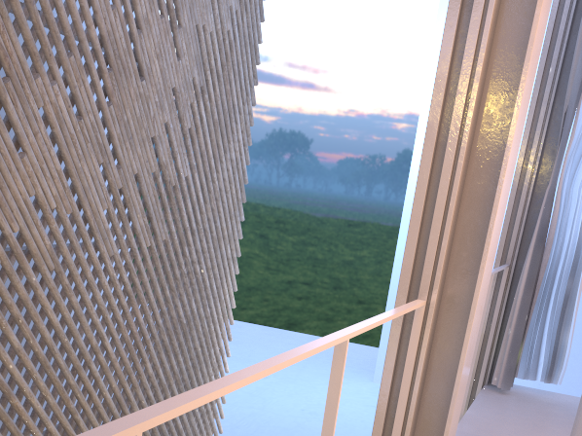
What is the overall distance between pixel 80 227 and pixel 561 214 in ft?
6.19

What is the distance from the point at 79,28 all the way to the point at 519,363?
2068 millimetres

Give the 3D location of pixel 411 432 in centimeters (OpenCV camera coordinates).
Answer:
(25, 42, 165)

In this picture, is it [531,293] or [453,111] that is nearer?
[453,111]

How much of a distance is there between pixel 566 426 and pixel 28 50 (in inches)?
87.6

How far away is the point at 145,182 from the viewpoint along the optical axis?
4059mm

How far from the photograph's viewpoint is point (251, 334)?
480 inches

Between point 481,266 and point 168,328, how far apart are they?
3.11 meters

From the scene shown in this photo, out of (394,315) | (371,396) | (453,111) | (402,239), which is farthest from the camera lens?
(402,239)

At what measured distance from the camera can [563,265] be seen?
3340mm

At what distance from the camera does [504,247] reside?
3.42 m

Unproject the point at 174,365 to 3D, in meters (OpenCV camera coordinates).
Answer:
(-0.66, 0.79, 4.62)

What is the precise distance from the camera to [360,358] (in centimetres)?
1142

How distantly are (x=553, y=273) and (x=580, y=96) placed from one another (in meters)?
0.62

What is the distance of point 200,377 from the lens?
510 centimetres

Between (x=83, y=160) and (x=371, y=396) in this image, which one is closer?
(x=83, y=160)

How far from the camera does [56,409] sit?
3266mm

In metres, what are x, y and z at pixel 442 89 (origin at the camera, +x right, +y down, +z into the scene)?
(0.27, -0.21, 1.63)

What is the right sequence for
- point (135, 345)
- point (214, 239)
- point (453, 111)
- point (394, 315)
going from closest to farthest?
point (394, 315) < point (453, 111) < point (135, 345) < point (214, 239)

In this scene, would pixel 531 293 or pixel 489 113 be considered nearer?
pixel 489 113

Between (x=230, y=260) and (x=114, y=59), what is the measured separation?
6.74 ft

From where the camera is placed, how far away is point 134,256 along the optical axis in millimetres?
3999

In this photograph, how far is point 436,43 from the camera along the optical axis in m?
9.80
